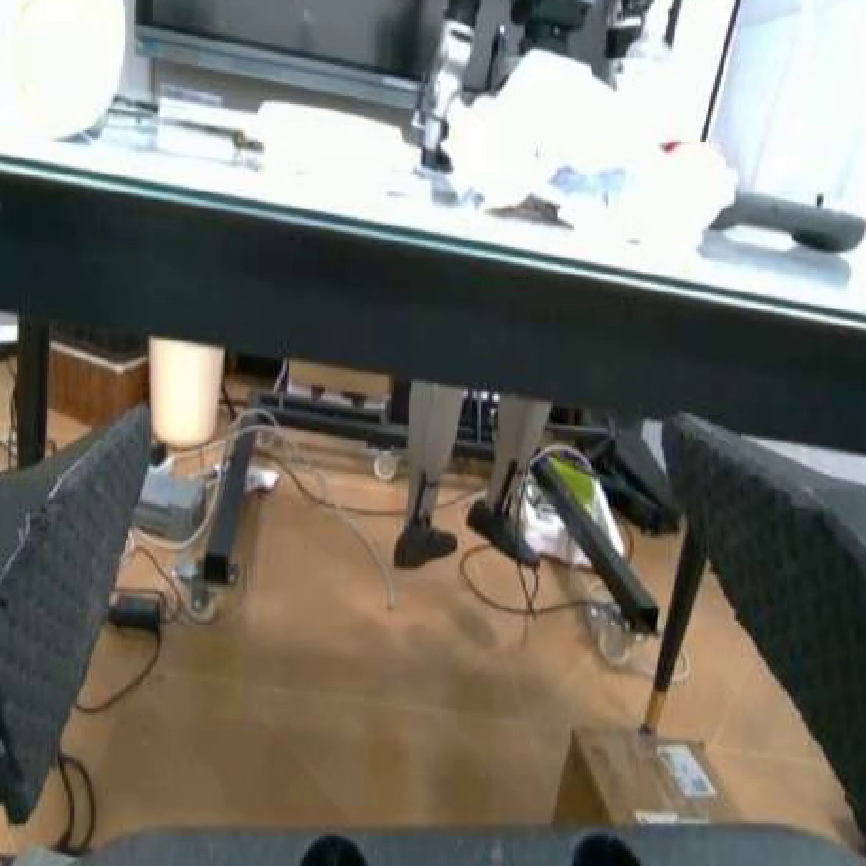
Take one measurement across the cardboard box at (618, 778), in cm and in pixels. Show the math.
Actual span ≈ 22.5 cm
Endpoints: (563, 778), (717, 778)
Span in pixels = 717 - 563 = 154 px
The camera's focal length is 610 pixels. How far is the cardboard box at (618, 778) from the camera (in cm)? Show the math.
Distance from the camera = focal length * actual span / span in pixels = 610 * 22.5 / 154 = 89.1 cm
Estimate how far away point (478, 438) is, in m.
2.14
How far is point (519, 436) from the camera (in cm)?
135.2
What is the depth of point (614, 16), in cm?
111.1
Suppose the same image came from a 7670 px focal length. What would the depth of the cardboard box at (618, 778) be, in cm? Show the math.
Distance from the camera = focal length * actual span / span in pixels = 7670 * 22.5 / 154 = 1120.6 cm
